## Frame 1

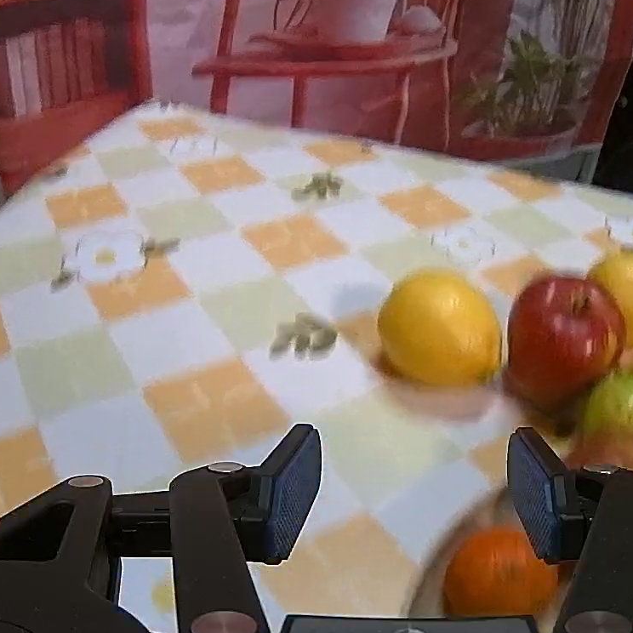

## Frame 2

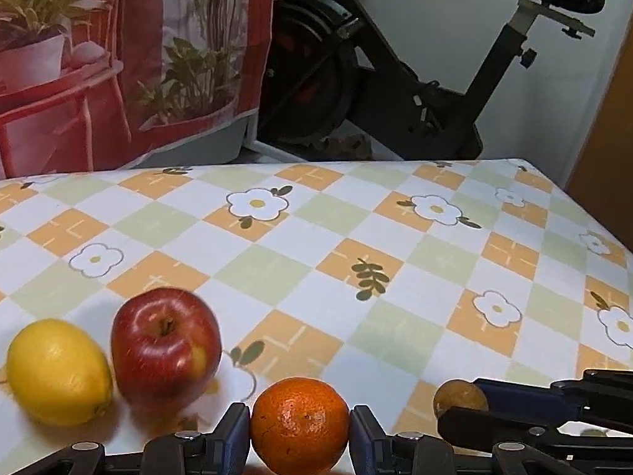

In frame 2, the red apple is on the left.
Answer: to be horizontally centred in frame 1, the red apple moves left.
